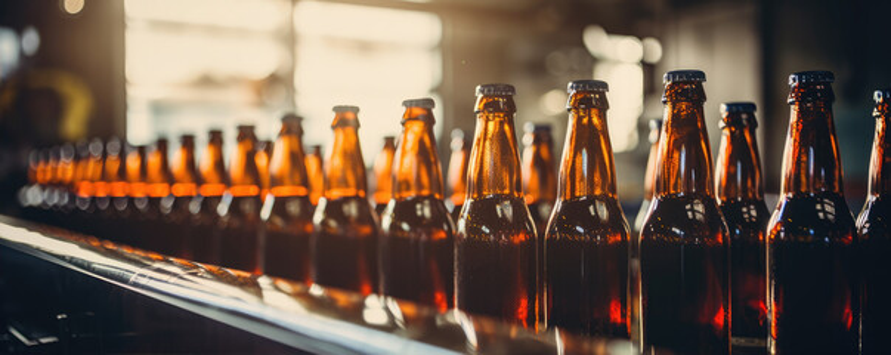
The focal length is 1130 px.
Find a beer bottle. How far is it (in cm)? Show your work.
Position in the image: (588, 225)
Endpoints: (585, 80), (588, 335)
Apparent span = √((588 − 585)² + (335 − 80)²) = 255 px
Actual span ≈ 18.7 cm
Depth = focal length × actual span / apparent span = 1130 × 18.7 / 255 = 82.9 cm
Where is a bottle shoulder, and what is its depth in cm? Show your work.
Position in the image: (811, 219)
Endpoints: (770, 219), (853, 218)
Apparent span = √((853 − 770)² + (219 − 218)²) = 83 px
Actual span ≈ 5.7 cm
Depth = focal length × actual span / apparent span = 1130 × 5.7 / 83 = 77.6 cm
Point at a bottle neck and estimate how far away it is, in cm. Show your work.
Position in the image: (587, 154)
Endpoints: (587, 195), (588, 95)
Apparent span = √((588 − 587)² + (195 − 95)²) = 100 px
Actual span ≈ 7.4 cm
Depth = focal length × actual span / apparent span = 1130 × 7.4 / 100 = 83.6 cm
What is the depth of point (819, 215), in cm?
78.2
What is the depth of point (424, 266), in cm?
91.8
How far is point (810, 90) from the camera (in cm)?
78.5
